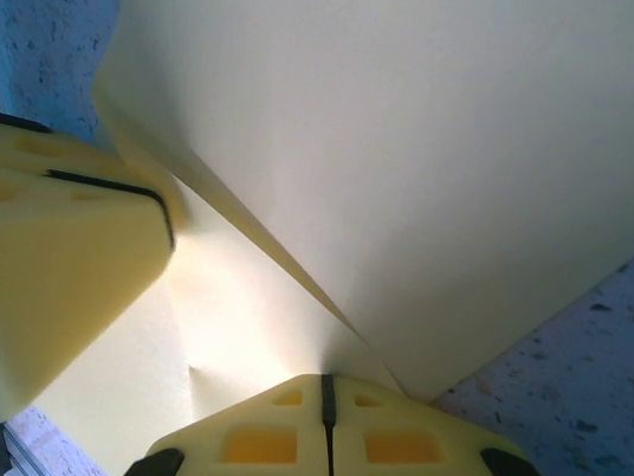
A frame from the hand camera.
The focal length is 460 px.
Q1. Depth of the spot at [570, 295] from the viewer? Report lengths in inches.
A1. 2.4 inches

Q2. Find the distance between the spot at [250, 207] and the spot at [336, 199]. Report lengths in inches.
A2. 0.8 inches

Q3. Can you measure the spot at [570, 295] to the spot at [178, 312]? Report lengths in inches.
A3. 3.6 inches

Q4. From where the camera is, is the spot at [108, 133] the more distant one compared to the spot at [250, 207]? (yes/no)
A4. yes

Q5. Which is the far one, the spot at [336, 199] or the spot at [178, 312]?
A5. the spot at [178, 312]

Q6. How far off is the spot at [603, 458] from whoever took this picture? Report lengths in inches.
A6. 2.5 inches

